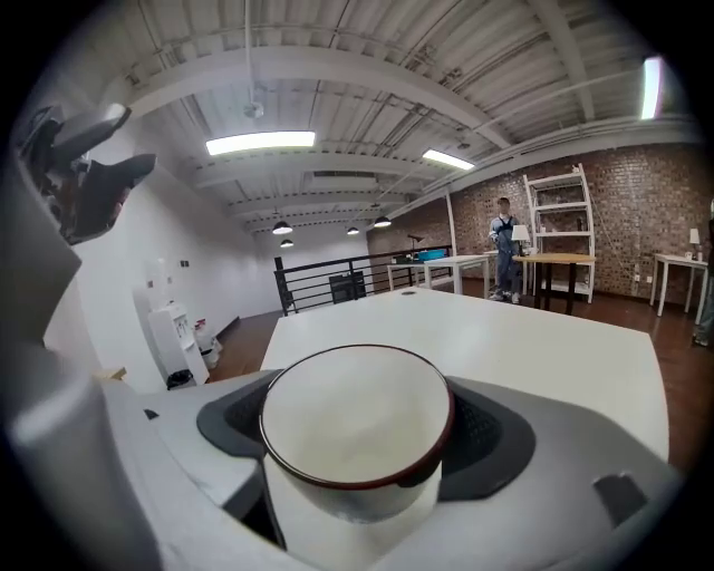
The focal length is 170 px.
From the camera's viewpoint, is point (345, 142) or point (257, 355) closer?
point (257, 355)

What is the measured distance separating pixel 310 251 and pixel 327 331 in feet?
18.685

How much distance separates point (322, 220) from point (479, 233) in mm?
4873

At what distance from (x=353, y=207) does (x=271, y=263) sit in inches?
143.31

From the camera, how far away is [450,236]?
4386mm

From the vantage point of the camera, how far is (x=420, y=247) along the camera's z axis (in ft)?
18.345

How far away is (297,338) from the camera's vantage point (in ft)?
1.364

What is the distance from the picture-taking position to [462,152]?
265.5cm

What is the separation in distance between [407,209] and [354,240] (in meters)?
2.261

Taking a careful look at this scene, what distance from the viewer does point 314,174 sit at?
117.83 inches

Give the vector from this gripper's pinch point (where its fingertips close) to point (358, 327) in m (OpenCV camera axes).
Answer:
(0.005, 0.049, 0.333)

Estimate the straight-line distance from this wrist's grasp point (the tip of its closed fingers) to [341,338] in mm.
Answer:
293

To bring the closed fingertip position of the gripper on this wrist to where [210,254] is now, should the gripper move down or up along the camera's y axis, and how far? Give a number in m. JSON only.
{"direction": "up", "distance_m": 0.705}

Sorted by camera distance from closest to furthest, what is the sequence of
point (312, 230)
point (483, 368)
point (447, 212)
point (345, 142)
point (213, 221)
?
point (483, 368) → point (345, 142) → point (213, 221) → point (447, 212) → point (312, 230)

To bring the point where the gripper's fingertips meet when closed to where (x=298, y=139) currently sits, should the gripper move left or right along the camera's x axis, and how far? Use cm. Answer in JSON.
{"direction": "left", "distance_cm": 68.9}

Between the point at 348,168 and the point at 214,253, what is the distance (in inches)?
123.22

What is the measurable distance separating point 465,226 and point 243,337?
5.612 metres

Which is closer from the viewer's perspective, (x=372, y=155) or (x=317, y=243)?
(x=372, y=155)

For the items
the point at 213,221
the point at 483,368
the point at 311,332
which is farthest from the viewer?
the point at 213,221

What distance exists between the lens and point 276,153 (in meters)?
2.261

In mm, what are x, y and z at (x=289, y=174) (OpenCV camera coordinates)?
(-1492, -2450, 3028)

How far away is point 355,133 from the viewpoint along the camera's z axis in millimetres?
2170

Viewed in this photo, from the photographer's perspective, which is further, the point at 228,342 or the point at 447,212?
the point at 447,212

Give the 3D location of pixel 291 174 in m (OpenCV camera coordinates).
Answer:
(-1.454, -2.466, 3.058)

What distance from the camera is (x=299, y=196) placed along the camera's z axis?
4.158 metres

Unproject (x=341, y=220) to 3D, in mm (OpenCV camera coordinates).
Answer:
(-643, -2539, 5907)

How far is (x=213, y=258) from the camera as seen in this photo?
264.7 centimetres
